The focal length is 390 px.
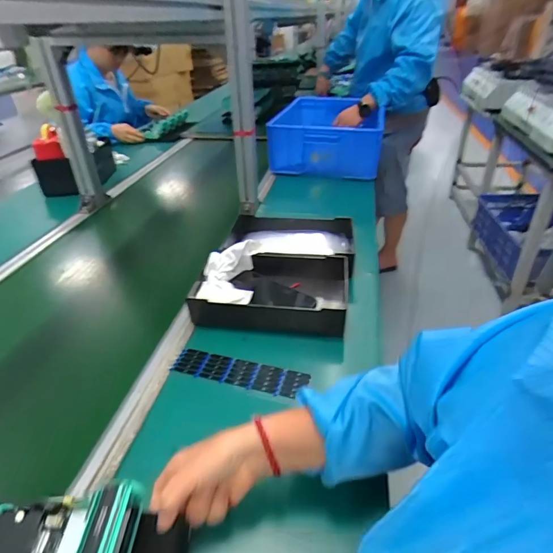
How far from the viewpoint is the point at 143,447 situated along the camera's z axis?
48.1cm

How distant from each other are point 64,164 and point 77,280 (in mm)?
361

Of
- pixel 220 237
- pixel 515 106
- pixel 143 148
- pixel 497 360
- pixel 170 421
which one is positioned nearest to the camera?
pixel 497 360

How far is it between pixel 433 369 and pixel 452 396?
3.9 cm

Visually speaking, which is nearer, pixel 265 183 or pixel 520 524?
pixel 520 524

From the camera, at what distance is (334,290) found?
2.376 ft

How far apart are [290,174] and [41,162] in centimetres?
75.3

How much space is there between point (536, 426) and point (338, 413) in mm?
197

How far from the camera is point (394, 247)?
2.022 meters

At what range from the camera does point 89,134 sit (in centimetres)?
131.0

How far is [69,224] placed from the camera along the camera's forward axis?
1075 mm

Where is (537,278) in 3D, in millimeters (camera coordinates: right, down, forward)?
(1089, 8, 1648)

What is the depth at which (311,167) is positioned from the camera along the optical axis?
1.197 meters

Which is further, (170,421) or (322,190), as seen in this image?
(322,190)

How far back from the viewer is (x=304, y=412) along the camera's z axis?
1.286 feet

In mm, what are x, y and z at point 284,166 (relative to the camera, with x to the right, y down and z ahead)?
(24, -348, 1252)

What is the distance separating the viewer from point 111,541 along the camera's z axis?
30.1 cm

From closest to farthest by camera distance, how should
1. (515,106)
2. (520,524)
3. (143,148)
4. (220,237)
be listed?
(520,524) < (220,237) < (143,148) < (515,106)

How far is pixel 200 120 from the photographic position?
6.782ft

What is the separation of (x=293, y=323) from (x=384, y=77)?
123.2cm

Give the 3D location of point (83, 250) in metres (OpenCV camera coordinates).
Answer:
(-0.524, -0.072, 1.073)

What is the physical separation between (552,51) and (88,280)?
2.581 meters

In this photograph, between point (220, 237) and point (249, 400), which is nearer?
point (249, 400)
